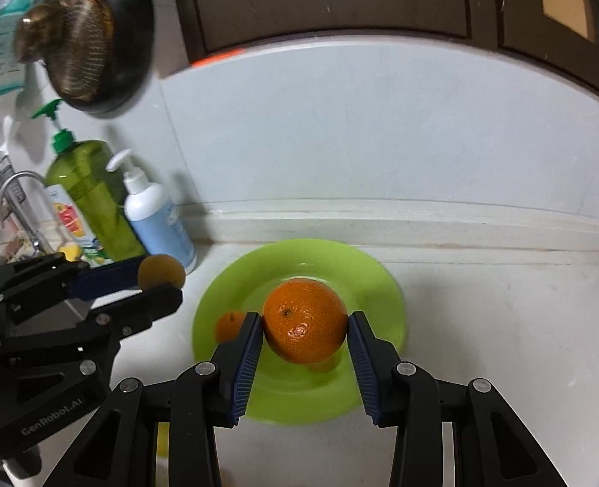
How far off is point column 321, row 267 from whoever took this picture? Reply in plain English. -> Point column 321, row 267 appears at a camera distance of 312 mm.
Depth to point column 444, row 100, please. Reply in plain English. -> Point column 444, row 100 is at a depth of 210 mm.
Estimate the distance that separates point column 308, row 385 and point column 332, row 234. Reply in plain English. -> Point column 308, row 385 and point column 332, row 234 are 193 mm apart.
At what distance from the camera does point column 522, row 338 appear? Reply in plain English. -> Looking through the camera, point column 522, row 338 is about 201 mm away.
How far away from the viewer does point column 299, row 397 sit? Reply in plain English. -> The estimated depth of point column 299, row 397 from the camera is 202 mm.
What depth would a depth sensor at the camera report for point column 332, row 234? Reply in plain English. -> Along the camera's viewing axis, point column 332, row 234 is 342 mm out.
